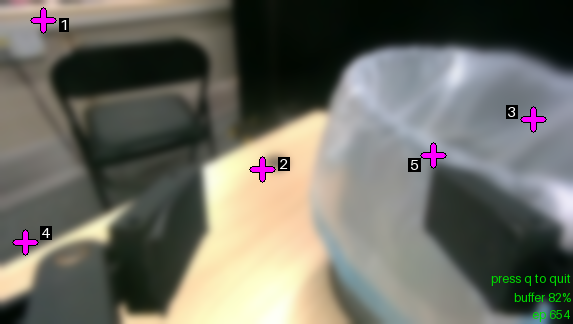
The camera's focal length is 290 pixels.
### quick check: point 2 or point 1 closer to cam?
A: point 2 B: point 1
A: point 2

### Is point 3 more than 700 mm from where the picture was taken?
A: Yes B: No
B: No

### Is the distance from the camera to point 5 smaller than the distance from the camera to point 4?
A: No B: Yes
B: Yes

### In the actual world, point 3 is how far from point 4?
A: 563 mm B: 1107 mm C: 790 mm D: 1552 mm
D: 1552 mm

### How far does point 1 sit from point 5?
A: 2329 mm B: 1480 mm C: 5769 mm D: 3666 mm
B: 1480 mm

